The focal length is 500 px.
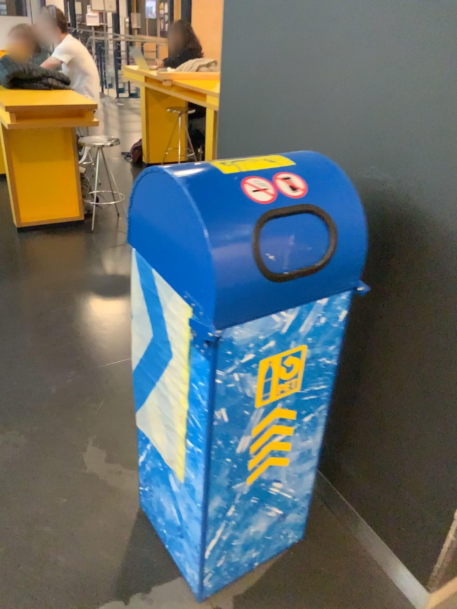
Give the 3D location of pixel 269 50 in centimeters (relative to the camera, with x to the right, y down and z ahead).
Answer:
(12, -71, 144)

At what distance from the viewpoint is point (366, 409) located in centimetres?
137

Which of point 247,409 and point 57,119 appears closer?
point 247,409

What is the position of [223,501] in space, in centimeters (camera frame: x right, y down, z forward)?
(-1, 47, 116)

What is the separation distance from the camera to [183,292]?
3.19ft

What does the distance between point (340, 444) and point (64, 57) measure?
3.47m

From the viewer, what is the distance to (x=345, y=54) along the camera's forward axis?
1.19 meters

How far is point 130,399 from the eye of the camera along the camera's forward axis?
172 cm

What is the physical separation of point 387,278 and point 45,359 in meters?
1.58

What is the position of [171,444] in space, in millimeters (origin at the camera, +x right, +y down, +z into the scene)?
(-138, 360, 1237)

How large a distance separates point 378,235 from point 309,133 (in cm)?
36

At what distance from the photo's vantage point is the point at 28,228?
3496 millimetres

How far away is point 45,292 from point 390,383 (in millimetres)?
2044

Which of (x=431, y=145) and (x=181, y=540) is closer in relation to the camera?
(x=431, y=145)

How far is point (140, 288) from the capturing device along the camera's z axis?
110 cm

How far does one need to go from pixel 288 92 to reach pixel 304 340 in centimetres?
74

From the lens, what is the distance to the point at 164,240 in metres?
0.99

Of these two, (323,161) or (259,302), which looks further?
(323,161)

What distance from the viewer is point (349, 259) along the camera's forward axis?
1005 millimetres

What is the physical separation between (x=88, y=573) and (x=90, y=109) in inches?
96.6

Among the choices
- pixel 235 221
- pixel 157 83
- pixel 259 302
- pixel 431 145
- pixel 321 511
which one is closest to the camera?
pixel 235 221

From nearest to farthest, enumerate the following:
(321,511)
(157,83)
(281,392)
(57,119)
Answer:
(281,392), (321,511), (57,119), (157,83)

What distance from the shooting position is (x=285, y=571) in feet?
4.60
